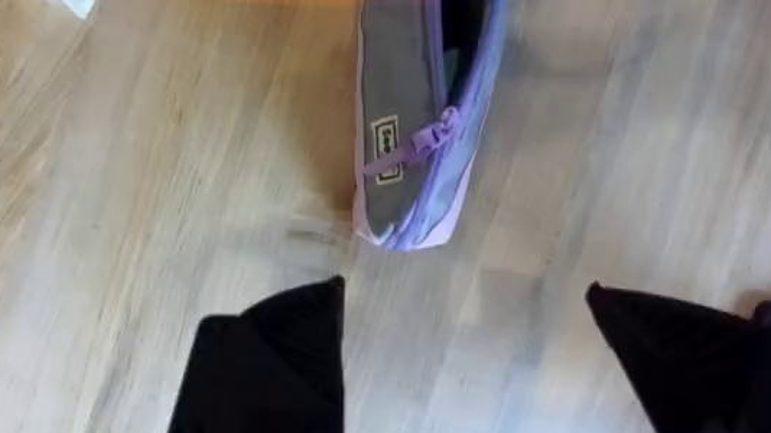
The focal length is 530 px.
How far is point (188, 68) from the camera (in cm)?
38.7
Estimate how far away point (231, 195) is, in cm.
38.6
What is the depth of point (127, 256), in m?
0.389
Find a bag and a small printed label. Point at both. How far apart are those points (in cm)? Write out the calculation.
Bag: at (429, 41), depth ≈ 28.6 cm
Small printed label: at (384, 124), depth ≈ 30.9 cm
Offset across the image ≈ 4.6 cm
Depth offset = 30.9 - 28.6 = 2.3 cm
Total distance = sqrt(offset across the image^2 + depth offset^2) = sqrt(4.6^2 + 2.3^2) = 5.1 cm
